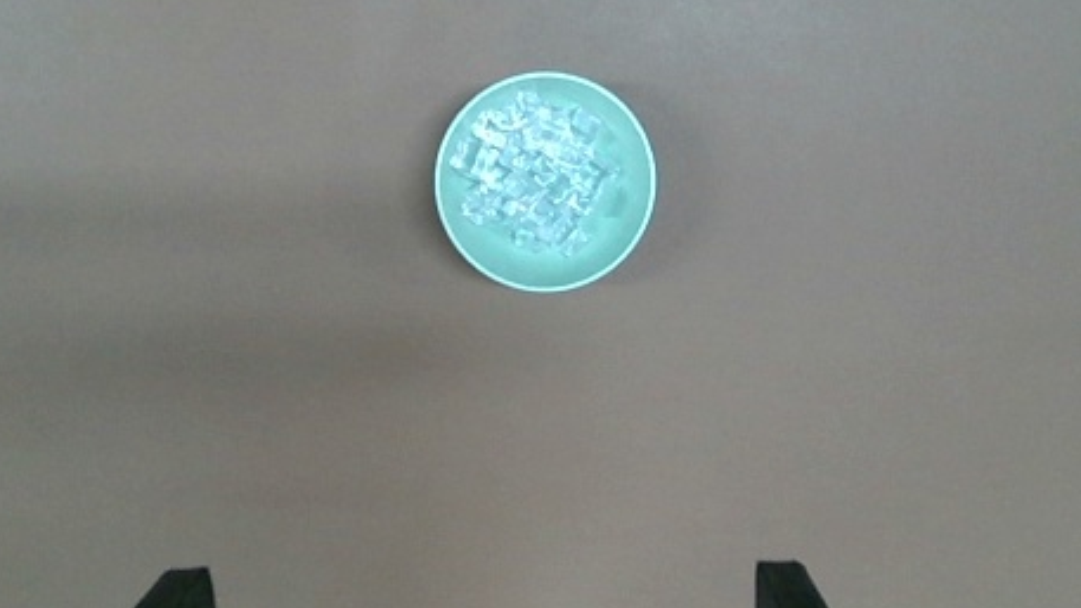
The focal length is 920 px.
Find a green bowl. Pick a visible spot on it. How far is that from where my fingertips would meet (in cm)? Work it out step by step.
Where the fingertips would meet: pixel (486, 580), depth: about 16.4 cm
Green bowl: pixel (618, 221), depth: about 58.5 cm
Forward = object depth - fingertip depth = 58.5 - 16.4 = 42.1 cm
Right of the fingertips: about 5.6 cm
Down from the fingertips: about -7.6 cm
Total distance = sqrt(forward^2 + right^2 + down^2) = sqrt(42.1^2 + 5.6^2 + (-7.6)^2) = 43.1 cm
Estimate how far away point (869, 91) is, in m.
0.604
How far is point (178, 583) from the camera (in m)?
0.140
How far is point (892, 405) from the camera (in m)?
0.645
